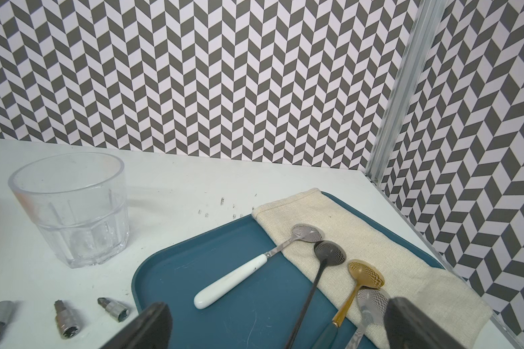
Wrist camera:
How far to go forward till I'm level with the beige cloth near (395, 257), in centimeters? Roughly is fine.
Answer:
15 centimeters.
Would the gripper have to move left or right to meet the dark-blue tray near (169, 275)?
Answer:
Left.
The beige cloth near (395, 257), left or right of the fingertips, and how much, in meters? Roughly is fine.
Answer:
0.17 meters to the right.
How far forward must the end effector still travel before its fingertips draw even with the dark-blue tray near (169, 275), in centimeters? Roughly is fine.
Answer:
10 centimeters.
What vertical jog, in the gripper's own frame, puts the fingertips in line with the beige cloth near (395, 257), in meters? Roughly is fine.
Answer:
0.13 meters down.
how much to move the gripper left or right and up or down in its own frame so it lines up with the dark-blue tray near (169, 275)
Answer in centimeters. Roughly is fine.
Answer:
10 centimeters to the left, 10 centimeters down.
